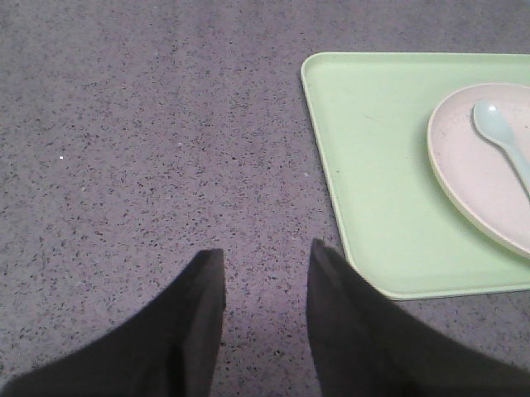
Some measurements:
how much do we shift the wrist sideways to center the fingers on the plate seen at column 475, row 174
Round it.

From here, 19 cm to the right.

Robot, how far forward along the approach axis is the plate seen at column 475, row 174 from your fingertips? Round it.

24 cm in the pointing direction.

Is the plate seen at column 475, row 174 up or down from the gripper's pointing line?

It's down.

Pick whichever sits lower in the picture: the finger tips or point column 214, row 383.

Point column 214, row 383 is lower in the picture.

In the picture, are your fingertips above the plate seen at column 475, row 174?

No.

